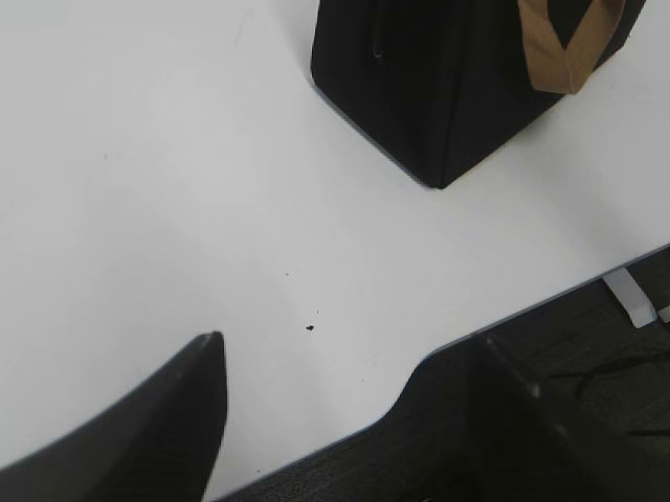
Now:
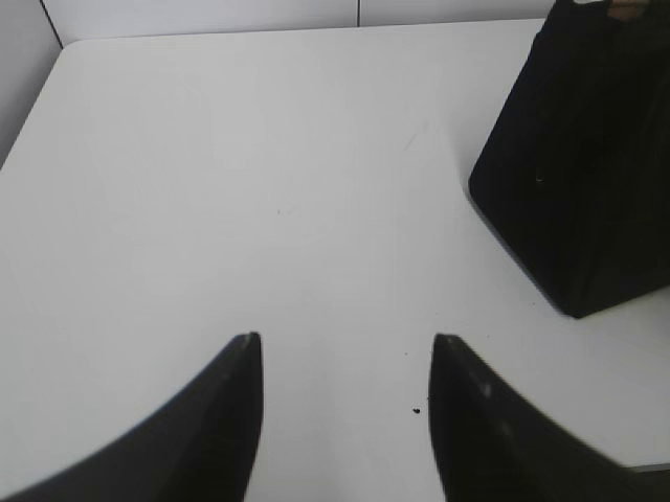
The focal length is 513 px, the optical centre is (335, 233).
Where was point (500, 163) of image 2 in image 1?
[336, 42]
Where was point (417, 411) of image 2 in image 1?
[310, 328]
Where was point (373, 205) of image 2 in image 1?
[213, 120]
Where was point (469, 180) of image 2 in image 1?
[310, 66]
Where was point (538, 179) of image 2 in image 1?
[377, 53]
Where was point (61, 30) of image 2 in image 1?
out of view
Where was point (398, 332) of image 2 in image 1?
[274, 253]
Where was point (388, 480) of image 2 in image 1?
[299, 404]
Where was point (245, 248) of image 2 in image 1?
[76, 208]
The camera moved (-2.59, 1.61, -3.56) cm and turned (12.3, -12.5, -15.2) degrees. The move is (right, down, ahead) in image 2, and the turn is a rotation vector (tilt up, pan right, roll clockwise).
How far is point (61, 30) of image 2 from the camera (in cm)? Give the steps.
Same point in image 1: out of view, so can't triangulate
Estimated depth ~ 69.1 cm
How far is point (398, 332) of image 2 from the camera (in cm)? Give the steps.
Same point in image 1: (274, 253)
Lens distortion: small
Without the rotation = (274, 253) rotated by (-12.3, 12.5, 15.2) degrees = (367, 362)
Parallax in x = 367 - 398 = -31 px
Pixels from centre = 367 - 335 = 32 px
Depth = (focal length * move right - pixels from centre * move ahead) / parallax = (513 * (-2.59) - 32 * (-3.56)) / (-31) = (-1328.67 - (-113.92)) / (-31) = -1214.75 / (-31) = 39.2 cm
